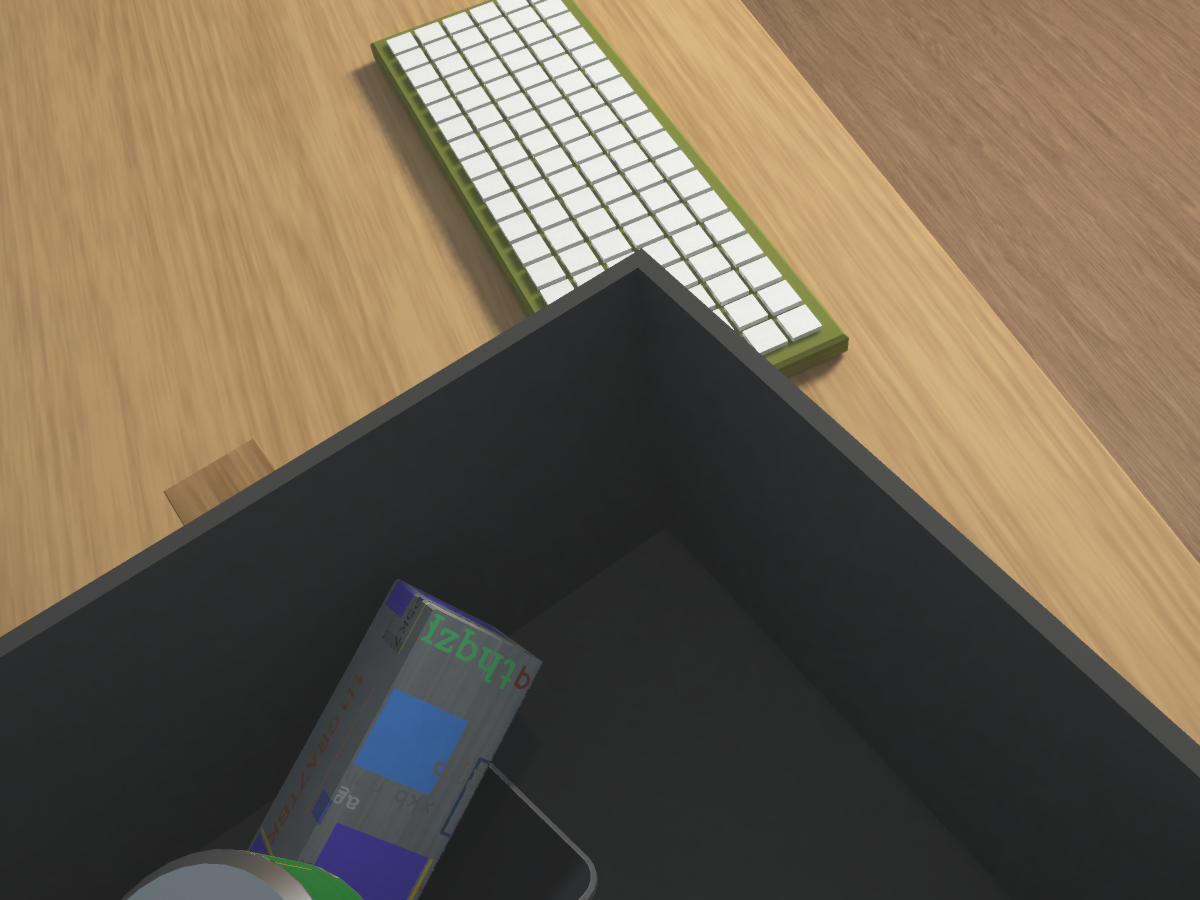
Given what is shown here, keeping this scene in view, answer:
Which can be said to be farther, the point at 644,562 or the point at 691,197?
the point at 691,197

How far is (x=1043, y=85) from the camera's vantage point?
1919mm

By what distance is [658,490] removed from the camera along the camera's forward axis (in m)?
0.49

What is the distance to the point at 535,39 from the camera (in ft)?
2.35

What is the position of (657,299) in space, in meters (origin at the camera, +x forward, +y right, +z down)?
(0.387, 0.019, -0.050)

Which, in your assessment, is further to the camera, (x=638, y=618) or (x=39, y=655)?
(x=638, y=618)

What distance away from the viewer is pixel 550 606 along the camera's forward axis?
50.4 centimetres

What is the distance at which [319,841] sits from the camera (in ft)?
1.16

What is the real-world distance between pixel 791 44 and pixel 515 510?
5.943 feet

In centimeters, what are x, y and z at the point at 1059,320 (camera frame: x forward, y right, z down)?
(163.4, 64.8, -18.3)

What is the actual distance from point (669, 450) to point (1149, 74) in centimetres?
180.0

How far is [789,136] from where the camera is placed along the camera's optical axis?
0.67 metres

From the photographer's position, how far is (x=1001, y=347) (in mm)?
564

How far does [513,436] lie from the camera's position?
1.331 feet

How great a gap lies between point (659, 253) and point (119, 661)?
1.133ft

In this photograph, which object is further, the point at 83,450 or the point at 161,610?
the point at 83,450

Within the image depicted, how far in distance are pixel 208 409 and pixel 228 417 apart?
0.01 m

